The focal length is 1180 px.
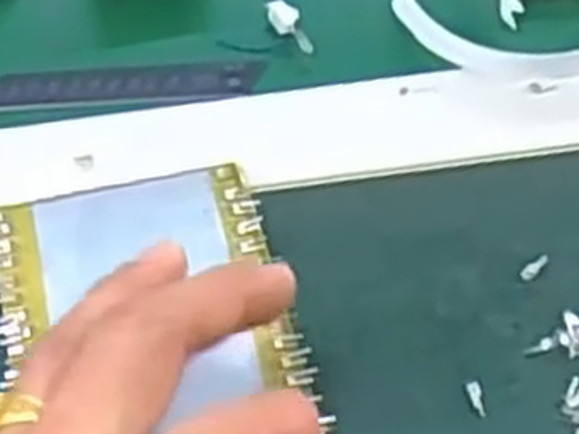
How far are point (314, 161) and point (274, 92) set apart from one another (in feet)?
0.131

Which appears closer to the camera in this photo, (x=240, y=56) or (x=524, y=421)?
(x=524, y=421)

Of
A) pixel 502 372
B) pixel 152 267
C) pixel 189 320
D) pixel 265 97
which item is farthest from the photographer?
pixel 265 97

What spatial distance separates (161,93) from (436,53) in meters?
0.098

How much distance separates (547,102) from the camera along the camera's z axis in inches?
15.84

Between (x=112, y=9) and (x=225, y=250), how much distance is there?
5.20 inches

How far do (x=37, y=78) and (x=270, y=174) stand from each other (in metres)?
0.096

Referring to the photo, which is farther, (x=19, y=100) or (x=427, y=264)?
(x=19, y=100)

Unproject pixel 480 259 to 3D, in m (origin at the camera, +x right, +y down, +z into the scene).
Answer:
(0.058, 0.013, 0.367)

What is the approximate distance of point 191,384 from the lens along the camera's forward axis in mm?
331

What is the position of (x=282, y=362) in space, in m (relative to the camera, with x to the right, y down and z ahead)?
(-0.002, 0.041, 0.337)

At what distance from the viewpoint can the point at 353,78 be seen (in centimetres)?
41.4

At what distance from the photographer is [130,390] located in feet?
0.830

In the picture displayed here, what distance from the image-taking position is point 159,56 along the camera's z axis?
422mm

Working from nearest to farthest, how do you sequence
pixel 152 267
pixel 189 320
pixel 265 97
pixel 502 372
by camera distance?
1. pixel 189 320
2. pixel 152 267
3. pixel 502 372
4. pixel 265 97

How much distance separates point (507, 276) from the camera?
1.195 ft

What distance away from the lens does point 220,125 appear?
0.395 metres

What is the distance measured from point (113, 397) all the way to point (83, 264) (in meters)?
0.110

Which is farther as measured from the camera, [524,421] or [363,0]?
[363,0]

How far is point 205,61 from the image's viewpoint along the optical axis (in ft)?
1.375

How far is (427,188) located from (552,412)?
0.269 feet

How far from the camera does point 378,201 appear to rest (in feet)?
1.235

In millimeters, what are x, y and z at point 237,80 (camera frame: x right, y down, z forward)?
(-18, -48, 411)
